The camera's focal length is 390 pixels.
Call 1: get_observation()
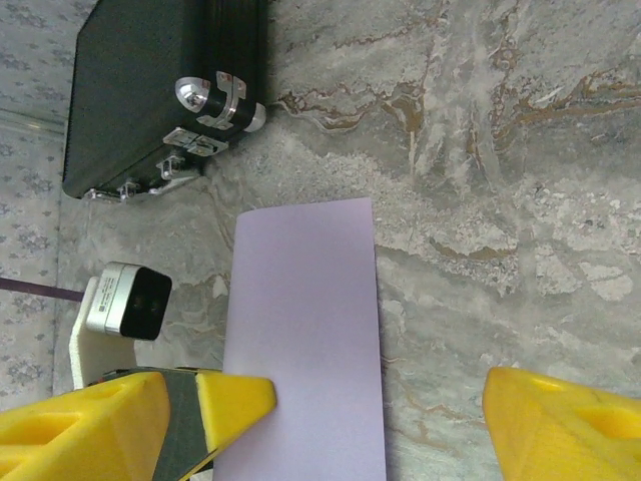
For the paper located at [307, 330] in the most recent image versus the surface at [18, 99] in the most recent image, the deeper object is the surface at [18, 99] in the most recent image.
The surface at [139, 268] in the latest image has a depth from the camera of 23.3 cm.
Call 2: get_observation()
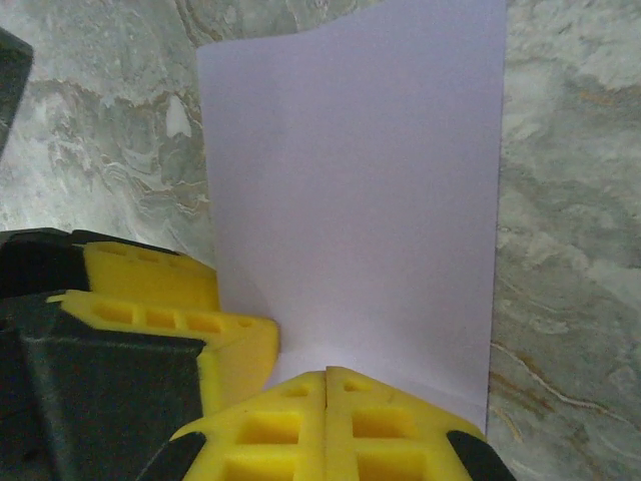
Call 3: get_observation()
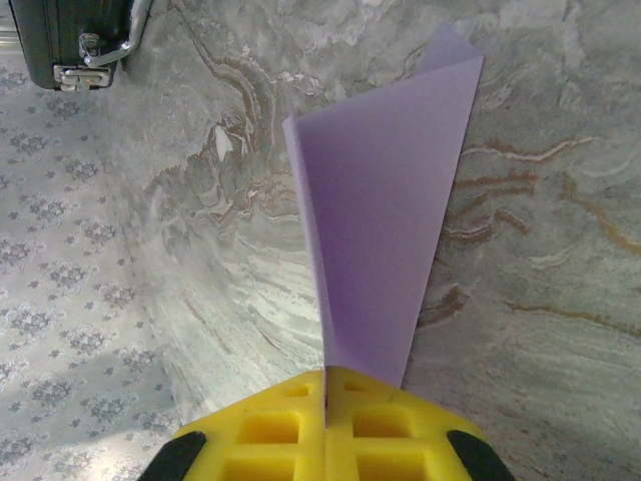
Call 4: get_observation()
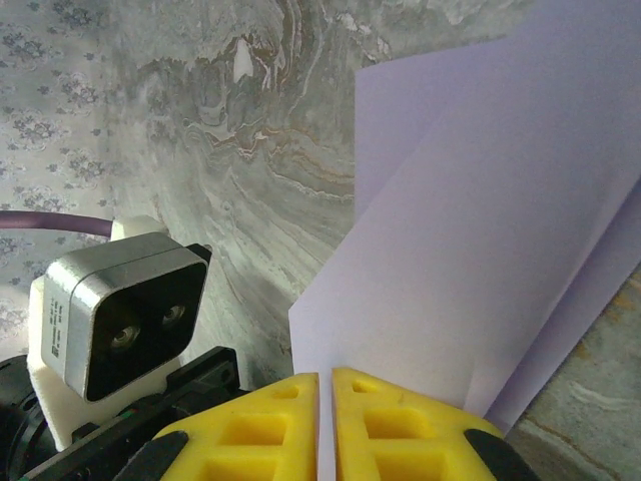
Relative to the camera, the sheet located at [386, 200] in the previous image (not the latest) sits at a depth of 11.2 cm.
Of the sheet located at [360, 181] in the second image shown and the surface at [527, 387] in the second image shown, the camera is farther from the sheet located at [360, 181] in the second image shown.
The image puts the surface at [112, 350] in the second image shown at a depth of 8.5 cm.
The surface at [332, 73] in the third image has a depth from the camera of 12.3 cm.
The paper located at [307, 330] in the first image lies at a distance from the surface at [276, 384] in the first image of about 3.6 cm.
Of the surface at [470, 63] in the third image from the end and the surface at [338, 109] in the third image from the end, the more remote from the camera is the surface at [338, 109] in the third image from the end.
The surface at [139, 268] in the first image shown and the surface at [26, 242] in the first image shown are 63.2 cm apart.
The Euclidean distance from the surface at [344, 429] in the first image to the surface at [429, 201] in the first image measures 12.3 cm.
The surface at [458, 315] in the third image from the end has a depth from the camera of 9.4 cm.
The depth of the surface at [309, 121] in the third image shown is 12.9 cm.
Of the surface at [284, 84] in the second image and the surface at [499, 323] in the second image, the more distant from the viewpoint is the surface at [284, 84] in the second image.
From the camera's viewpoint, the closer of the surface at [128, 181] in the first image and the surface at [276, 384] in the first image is the surface at [276, 384] in the first image.
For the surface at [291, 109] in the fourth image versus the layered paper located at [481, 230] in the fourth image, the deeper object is the surface at [291, 109] in the fourth image.
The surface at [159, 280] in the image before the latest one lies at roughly 47.3 cm from the camera.
